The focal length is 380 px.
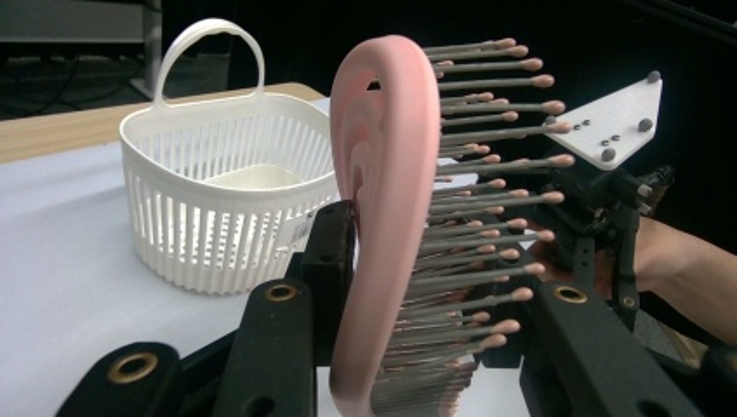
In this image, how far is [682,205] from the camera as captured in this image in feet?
3.65

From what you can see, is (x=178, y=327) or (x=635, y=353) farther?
(x=178, y=327)

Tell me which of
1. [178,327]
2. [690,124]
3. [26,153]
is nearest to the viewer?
[178,327]

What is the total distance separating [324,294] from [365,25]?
1544mm

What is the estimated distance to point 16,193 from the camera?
282mm

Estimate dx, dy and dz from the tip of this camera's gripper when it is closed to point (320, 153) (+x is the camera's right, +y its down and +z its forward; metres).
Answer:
(-0.052, -0.057, 0.224)

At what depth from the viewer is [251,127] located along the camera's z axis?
32.6 centimetres

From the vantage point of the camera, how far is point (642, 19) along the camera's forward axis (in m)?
1.02

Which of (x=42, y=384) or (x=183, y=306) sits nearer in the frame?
(x=42, y=384)

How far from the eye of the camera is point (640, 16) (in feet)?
3.35

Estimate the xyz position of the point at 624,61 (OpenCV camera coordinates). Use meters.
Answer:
(0.734, -0.422, 1.073)

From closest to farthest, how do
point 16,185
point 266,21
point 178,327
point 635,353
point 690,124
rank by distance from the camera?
point 635,353
point 178,327
point 16,185
point 690,124
point 266,21

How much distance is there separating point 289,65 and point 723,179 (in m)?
1.53

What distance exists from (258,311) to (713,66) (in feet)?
4.43

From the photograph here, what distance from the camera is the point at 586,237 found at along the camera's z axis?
0.24 metres

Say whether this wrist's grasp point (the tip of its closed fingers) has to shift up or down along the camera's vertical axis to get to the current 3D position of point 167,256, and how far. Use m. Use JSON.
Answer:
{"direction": "down", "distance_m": 0.024}

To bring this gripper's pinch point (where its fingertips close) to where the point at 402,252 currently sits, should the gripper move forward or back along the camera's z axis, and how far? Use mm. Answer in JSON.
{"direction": "back", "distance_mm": 55}

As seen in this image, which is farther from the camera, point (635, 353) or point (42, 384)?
point (42, 384)

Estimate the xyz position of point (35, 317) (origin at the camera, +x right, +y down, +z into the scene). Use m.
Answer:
(-0.196, 0.064, 0.220)

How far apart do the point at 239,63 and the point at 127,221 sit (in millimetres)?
1454

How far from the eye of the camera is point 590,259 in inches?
9.06

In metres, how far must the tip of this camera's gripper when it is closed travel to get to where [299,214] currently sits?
0.15

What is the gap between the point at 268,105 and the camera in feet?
1.06

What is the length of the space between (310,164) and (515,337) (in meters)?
0.29

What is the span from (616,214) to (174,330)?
29.1cm

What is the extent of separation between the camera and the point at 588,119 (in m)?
0.23

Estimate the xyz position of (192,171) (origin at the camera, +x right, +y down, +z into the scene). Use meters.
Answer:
(-0.143, -0.030, 0.304)
